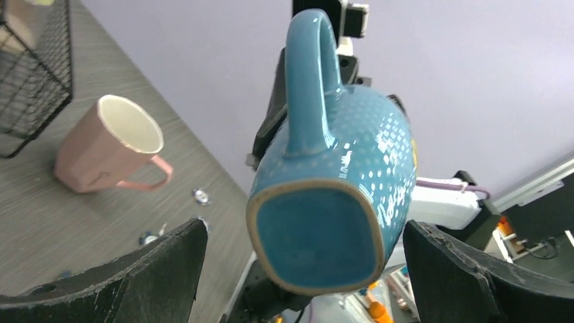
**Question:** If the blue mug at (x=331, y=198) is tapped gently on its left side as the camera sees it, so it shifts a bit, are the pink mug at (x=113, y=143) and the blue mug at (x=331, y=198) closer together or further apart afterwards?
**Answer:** further apart

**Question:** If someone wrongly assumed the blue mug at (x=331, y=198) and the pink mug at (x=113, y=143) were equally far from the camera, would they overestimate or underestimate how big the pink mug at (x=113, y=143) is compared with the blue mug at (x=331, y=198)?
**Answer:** underestimate

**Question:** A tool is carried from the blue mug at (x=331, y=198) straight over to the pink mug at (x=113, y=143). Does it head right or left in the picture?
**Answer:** left

